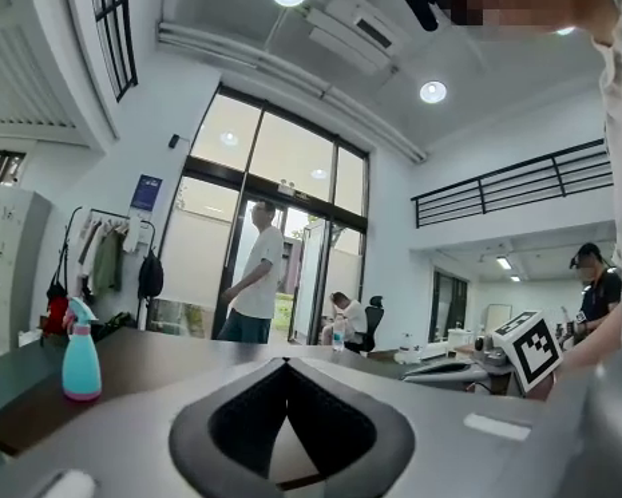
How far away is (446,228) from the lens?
12.526ft

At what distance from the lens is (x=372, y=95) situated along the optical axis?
157.54 inches

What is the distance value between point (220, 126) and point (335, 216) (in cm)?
248.4

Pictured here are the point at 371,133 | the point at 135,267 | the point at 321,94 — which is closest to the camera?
the point at 135,267

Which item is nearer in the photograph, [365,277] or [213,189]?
[213,189]

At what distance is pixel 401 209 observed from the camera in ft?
14.489

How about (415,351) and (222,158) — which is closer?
(222,158)

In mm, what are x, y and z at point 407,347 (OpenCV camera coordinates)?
(2030, 1993, 3778)

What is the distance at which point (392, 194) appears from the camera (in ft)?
14.157

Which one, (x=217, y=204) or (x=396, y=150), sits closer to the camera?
(x=217, y=204)

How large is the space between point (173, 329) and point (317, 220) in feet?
9.899

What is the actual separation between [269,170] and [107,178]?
2.331 meters

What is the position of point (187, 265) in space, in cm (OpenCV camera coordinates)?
(-163.4, 21.1, 239.7)

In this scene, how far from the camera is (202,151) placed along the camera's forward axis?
263.7cm

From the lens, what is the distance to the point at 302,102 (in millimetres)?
3355

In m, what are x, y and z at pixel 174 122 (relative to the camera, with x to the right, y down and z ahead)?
(-1.829, -1.802, 2.200)

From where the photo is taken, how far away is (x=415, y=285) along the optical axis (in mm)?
4377

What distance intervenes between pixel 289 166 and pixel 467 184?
3564mm

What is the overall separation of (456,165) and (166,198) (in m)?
5.397

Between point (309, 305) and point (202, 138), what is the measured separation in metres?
3.235

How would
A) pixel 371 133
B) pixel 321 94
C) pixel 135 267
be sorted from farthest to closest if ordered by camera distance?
pixel 371 133 → pixel 321 94 → pixel 135 267

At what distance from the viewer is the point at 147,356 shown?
1.484 ft

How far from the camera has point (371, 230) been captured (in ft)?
13.217
